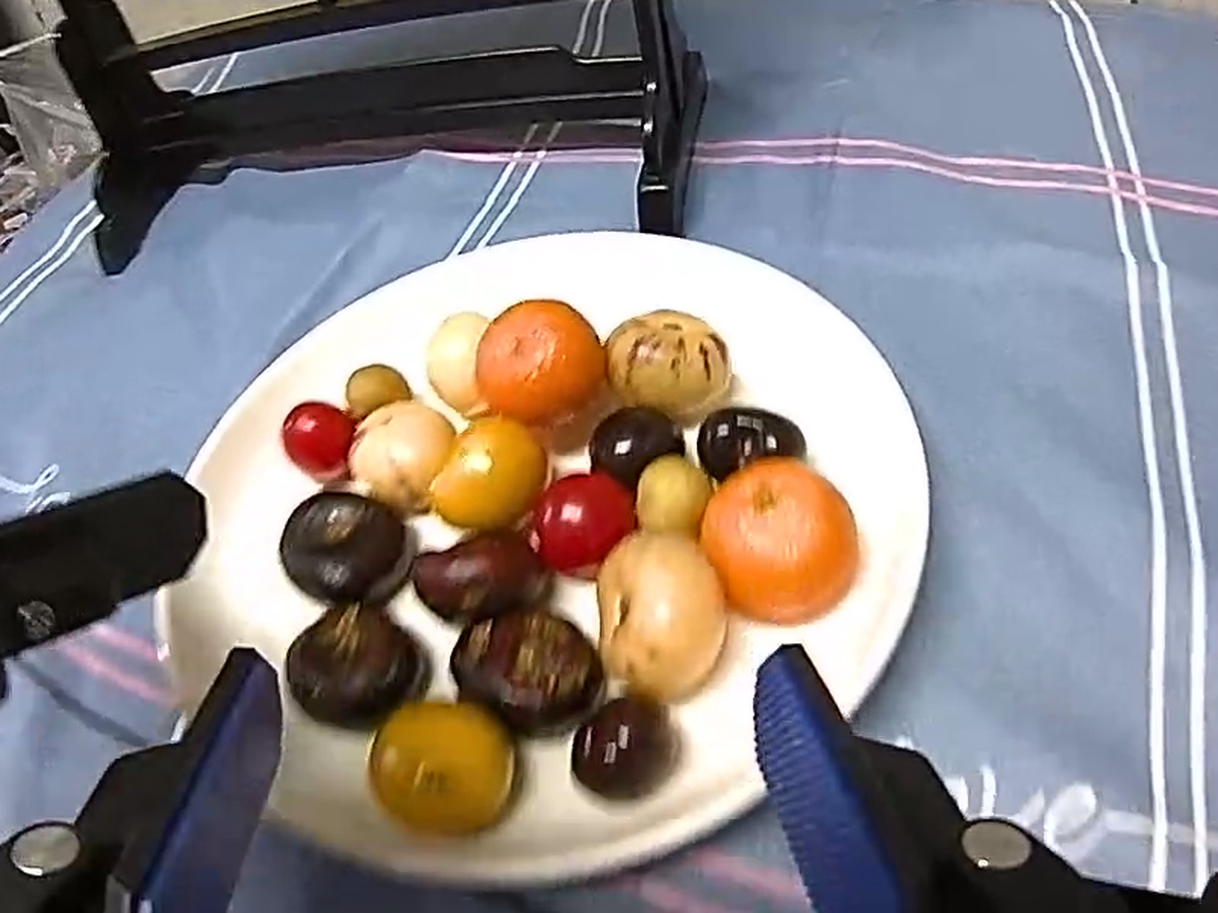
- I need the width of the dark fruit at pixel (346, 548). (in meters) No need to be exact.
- 0.05 meters
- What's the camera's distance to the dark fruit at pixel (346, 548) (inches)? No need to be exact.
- 12 inches
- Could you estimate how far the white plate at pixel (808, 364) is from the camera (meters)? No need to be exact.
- 0.31 meters
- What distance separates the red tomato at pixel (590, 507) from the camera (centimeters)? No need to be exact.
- 29 centimeters
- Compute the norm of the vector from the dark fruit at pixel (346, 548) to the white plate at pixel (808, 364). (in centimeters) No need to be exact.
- 17 centimeters
